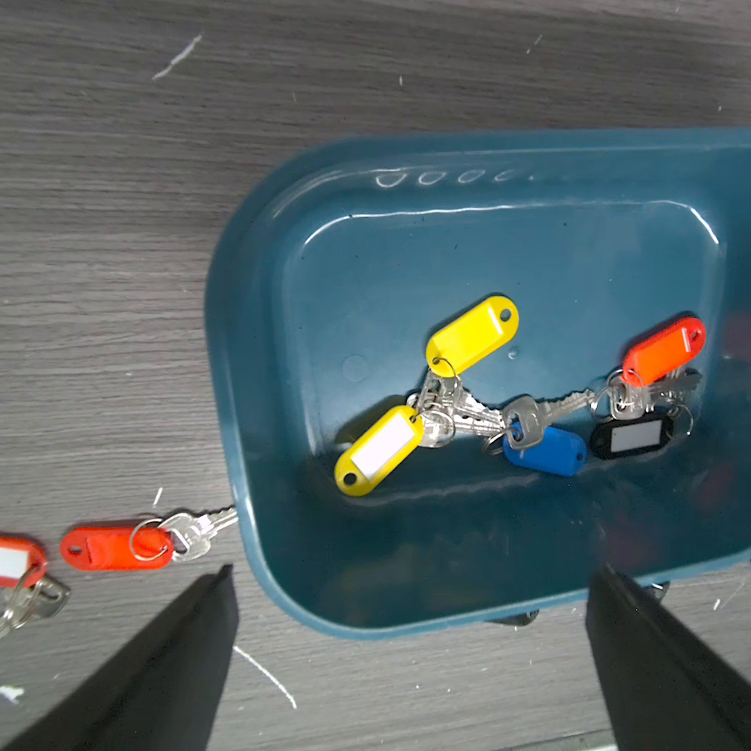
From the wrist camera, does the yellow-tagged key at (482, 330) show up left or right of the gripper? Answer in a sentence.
The lateral correction needed for the yellow-tagged key at (482, 330) is to the right.
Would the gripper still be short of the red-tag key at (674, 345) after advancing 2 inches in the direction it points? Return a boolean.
True
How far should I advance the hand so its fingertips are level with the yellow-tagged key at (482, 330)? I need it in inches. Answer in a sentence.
Ignoring sideways offset, the yellow-tagged key at (482, 330) is ahead of the fingertips along the tool axis by 4.7 inches.
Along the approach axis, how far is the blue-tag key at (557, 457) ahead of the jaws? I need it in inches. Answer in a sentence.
Projected onto the approach axis, the distance from the fingertips to the blue-tag key at (557, 457) comes to 4.4 inches.
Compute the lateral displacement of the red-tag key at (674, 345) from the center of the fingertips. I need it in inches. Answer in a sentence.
The left-right offset of the red-tag key at (674, 345) with respect to the end effector is 5.5 inches right.
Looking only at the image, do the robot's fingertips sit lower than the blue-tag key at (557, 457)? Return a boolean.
True.
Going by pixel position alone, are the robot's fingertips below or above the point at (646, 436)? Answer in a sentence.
The robot's fingertips appear below the point at (646, 436) in the 2D image.
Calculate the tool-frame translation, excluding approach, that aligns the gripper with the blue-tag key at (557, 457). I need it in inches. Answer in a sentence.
To center the blue-tag key at (557, 457) on the tool axis, the gripper moves 3.2 inches right and 2.0 inches down.
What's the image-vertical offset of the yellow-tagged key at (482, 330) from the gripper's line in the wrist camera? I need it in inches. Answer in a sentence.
Measured in the wrist cam image, the yellow-tagged key at (482, 330)'s vertical distance from the end effector's aim line is 0.5 inches up.
